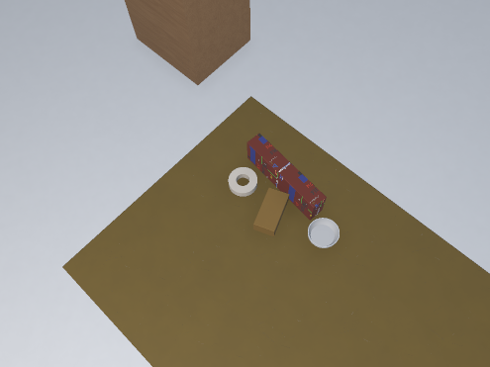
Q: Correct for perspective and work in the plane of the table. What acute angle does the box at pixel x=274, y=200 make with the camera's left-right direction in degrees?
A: 68 degrees
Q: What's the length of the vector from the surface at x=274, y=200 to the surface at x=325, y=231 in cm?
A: 13.5 cm
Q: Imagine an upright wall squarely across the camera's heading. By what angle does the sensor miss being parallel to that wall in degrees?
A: 63 degrees
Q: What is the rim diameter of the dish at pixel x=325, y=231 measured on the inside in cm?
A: 6.6 cm
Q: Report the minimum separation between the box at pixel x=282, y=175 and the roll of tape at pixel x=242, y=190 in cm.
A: 1.9 cm
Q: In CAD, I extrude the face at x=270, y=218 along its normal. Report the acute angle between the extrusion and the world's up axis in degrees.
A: 0 degrees
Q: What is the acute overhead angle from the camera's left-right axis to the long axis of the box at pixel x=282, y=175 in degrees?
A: 49 degrees
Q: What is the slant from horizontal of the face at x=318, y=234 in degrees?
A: 0 degrees
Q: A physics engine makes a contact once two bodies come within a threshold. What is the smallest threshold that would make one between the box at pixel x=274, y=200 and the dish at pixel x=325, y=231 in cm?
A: 6.6 cm
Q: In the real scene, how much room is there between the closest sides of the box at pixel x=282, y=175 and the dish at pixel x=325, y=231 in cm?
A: 1.2 cm
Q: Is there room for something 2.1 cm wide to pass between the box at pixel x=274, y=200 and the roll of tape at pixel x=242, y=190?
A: yes
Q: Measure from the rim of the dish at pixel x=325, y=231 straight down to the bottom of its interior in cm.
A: 2.0 cm
